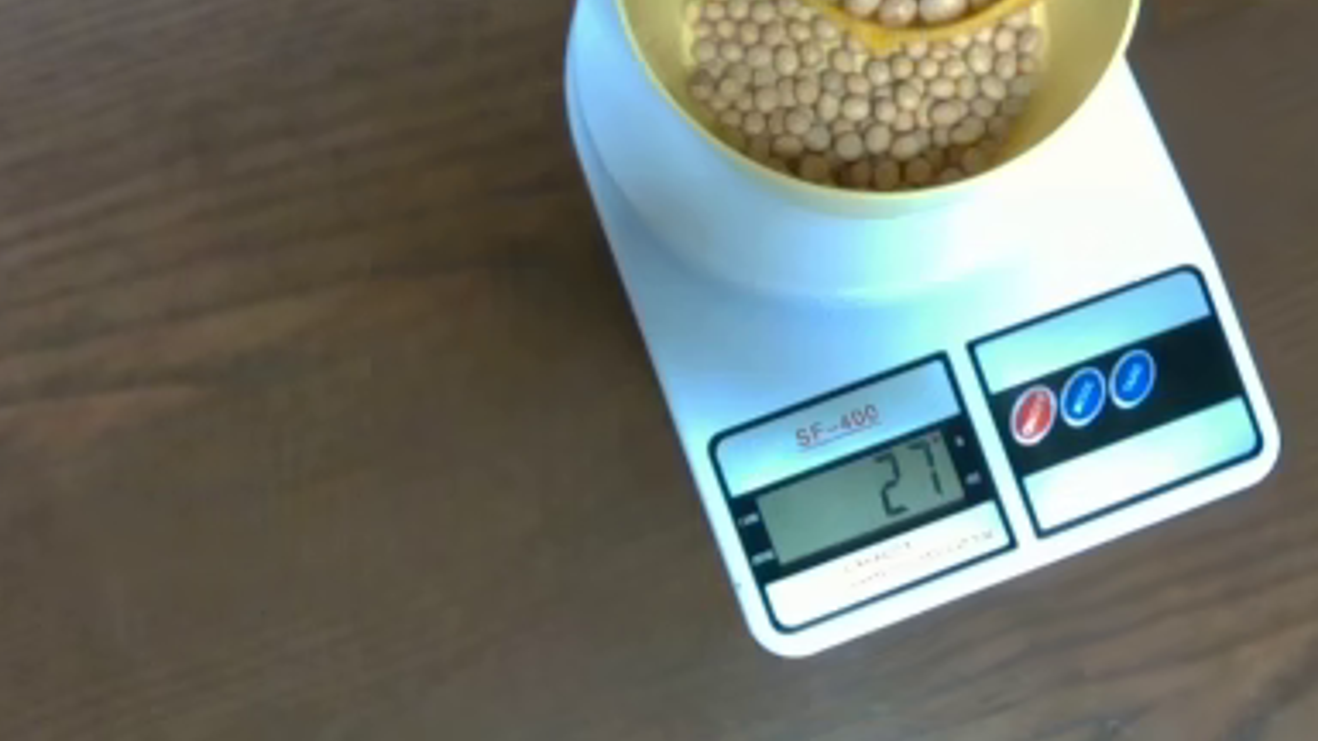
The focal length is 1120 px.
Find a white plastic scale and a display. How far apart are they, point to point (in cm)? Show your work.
White plastic scale: pixel (959, 375), depth ≈ 29.6 cm
Display: pixel (897, 481), depth ≈ 29.5 cm
Offset across the image ≈ 3.3 cm
Depth offset = 29.6 − 29.5 = 0.1 cm
Total distance = √(offset across the image² + depth offset²) = √(3.3² + 0.1²) = 3.3 cm
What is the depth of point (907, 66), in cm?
28.3
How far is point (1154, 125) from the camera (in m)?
0.307
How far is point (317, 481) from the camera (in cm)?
30.9
